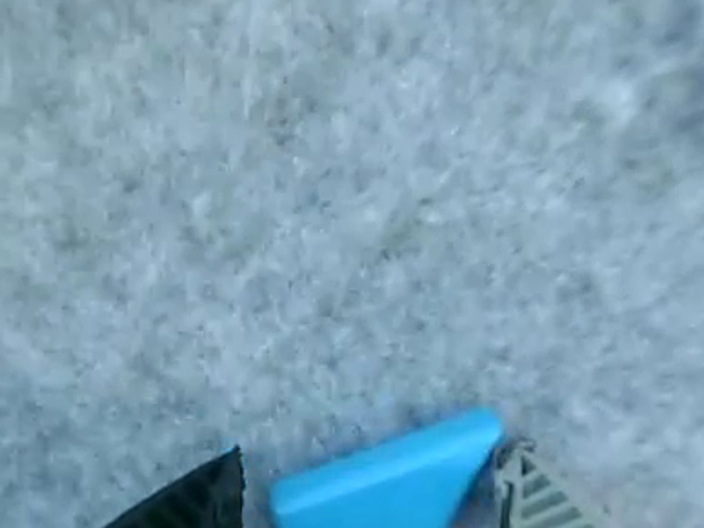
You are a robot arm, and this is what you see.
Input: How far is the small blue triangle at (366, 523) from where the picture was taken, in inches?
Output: Around 4.4 in.
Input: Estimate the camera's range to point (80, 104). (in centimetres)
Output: That's 10.3 cm.
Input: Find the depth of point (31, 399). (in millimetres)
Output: The depth is 114 mm.
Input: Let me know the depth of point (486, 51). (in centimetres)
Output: I'd say 10.4 cm.
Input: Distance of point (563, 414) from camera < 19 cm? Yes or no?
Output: Yes.
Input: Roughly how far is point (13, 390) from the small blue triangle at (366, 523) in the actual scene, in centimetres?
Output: approx 5.4 cm
